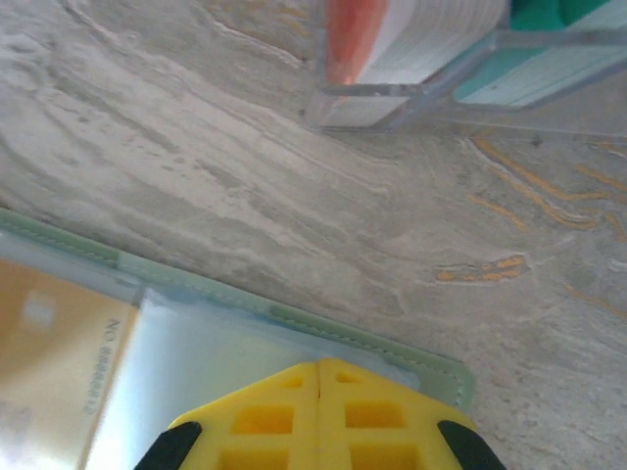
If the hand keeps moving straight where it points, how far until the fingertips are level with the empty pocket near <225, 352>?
0.7 cm or so.
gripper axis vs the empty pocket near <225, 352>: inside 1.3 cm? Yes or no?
no
